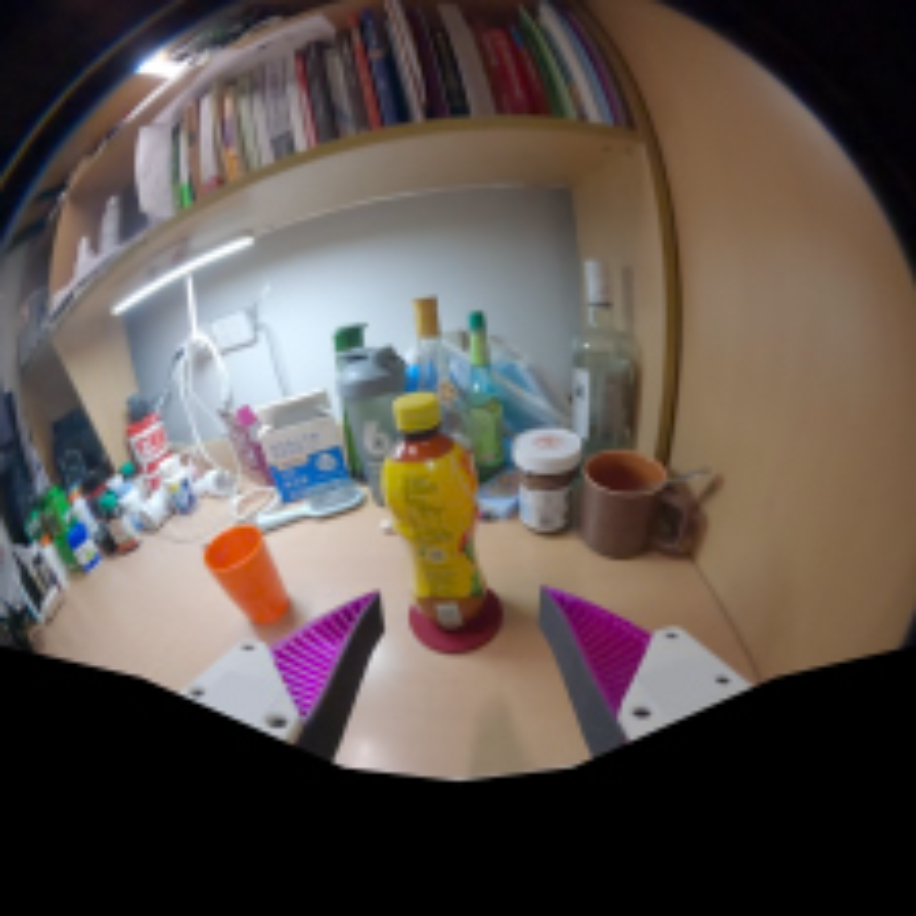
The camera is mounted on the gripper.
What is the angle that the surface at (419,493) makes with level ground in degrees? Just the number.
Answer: 79
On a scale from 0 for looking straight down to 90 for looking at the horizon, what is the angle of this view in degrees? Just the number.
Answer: 62
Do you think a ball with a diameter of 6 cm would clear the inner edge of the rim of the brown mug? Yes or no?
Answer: Yes
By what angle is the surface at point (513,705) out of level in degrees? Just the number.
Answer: 0
